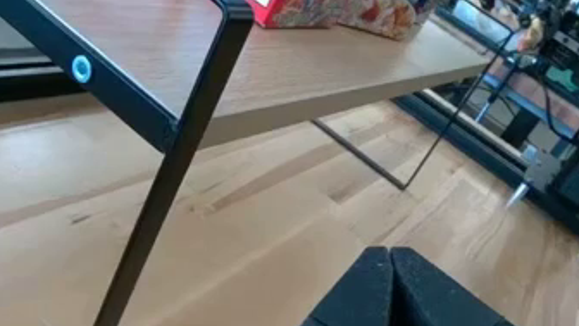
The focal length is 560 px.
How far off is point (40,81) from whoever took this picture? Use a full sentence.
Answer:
Looking through the camera, point (40,81) is about 403 mm away.
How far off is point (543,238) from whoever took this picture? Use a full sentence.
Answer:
Looking through the camera, point (543,238) is about 612 mm away.
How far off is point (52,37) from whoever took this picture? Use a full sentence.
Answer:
Looking through the camera, point (52,37) is about 166 mm away.
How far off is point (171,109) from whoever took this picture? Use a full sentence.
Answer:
Looking through the camera, point (171,109) is about 158 mm away.
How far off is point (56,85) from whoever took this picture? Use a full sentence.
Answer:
Looking through the camera, point (56,85) is about 414 mm away.
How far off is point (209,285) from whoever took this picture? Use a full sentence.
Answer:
Looking through the camera, point (209,285) is about 320 mm away.
